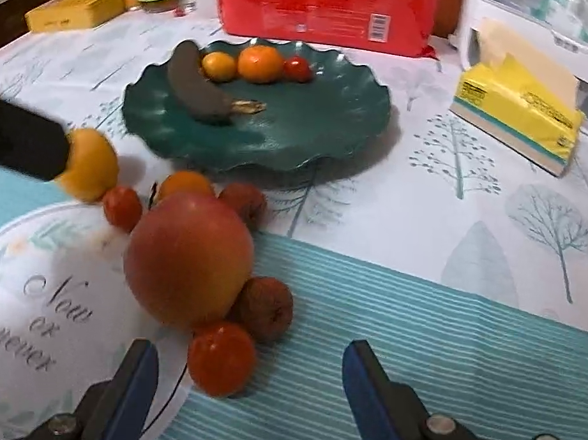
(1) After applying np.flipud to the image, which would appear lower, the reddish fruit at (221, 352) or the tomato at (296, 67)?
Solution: The tomato
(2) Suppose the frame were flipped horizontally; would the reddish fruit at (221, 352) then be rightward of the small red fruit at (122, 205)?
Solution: No
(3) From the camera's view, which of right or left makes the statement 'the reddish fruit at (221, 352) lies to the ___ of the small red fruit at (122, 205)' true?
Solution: Right
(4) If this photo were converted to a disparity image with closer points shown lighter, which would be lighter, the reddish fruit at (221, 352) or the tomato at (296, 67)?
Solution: The reddish fruit
